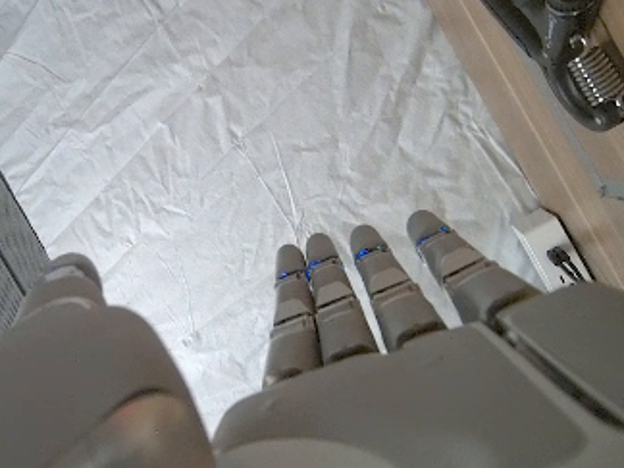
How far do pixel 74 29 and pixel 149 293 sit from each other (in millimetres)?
479

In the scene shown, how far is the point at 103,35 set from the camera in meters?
0.75

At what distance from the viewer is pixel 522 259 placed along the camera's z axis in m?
0.68

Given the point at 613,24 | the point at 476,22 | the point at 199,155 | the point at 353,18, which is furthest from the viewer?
the point at 199,155

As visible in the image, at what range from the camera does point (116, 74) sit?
754 mm

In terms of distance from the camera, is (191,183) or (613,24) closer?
(613,24)

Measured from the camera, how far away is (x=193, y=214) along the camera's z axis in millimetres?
766

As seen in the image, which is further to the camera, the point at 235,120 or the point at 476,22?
the point at 235,120

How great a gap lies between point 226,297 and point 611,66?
639 millimetres

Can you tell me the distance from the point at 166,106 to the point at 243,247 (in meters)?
0.27

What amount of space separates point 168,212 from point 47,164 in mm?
292

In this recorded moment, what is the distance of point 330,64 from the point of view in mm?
685

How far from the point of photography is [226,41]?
2.322 ft

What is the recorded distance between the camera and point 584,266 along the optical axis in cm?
59.1

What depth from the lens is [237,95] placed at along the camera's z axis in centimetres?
71.8

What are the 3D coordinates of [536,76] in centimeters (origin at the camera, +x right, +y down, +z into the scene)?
(18.5, -12.2, 39.6)

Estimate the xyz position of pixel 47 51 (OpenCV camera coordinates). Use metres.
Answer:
(-0.515, -0.326, 0.777)

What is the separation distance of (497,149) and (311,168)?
0.27m

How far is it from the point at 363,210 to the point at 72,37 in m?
0.61

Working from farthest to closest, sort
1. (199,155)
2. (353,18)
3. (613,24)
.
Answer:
(199,155) → (353,18) → (613,24)

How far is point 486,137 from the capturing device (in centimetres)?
66.5

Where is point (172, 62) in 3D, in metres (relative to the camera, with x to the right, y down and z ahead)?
(-0.247, -0.275, 0.730)

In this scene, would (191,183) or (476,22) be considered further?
(191,183)
